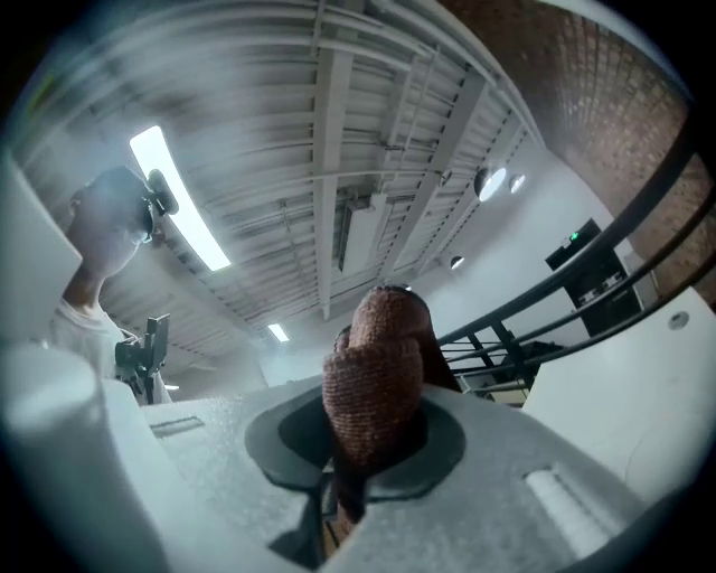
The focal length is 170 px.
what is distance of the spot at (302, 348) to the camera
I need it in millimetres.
I'd say 4311 mm.
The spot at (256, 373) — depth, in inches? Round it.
Maybe 149 in.
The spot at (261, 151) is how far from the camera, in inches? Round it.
It's about 45 in away.
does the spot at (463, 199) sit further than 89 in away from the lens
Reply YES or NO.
YES
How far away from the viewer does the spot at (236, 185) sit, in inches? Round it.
That's 49 in.
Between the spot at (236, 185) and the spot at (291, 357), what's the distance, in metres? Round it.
About 4.05 m.
